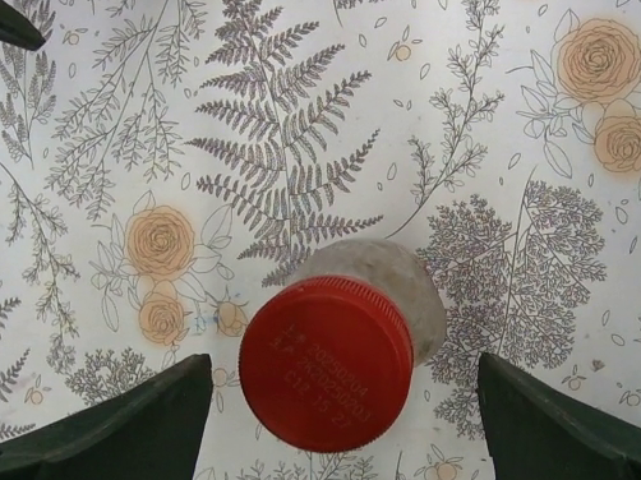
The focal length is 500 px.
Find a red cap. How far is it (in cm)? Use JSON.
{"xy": [326, 352], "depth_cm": 10.7}
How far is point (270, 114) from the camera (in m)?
0.258
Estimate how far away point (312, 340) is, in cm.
10.7
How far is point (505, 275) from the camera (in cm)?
24.7
